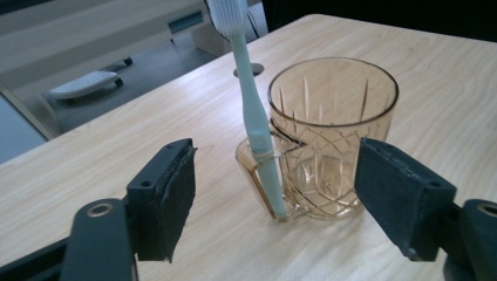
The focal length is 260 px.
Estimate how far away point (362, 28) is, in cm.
45.9
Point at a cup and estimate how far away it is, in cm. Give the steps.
Location: (333, 94)
Opposite edges: (284, 219), (342, 57)
Apparent size = √((342 - 284)² + (219 - 57)²) = 172 px
Physical size ≈ 13.1 cm
Depth = focal length × physical size / apparent size = 260 × 13.1 / 172 = 19.8 cm
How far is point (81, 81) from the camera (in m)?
1.85
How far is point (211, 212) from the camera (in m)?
0.23
